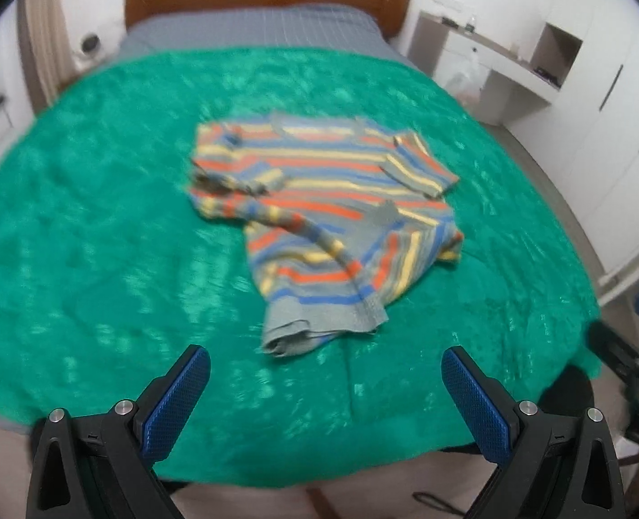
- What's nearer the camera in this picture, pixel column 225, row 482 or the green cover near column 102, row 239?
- pixel column 225, row 482
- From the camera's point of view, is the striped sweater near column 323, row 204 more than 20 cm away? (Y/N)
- Y
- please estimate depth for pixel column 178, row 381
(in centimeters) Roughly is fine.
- ~8 cm
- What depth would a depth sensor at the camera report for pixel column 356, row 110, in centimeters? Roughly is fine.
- ~55 cm
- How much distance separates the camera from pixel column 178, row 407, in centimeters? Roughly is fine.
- ~8 cm
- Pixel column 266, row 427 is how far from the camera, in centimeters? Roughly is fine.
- ~22 cm
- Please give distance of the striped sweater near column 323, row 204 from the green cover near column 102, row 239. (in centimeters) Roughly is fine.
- ~30 cm
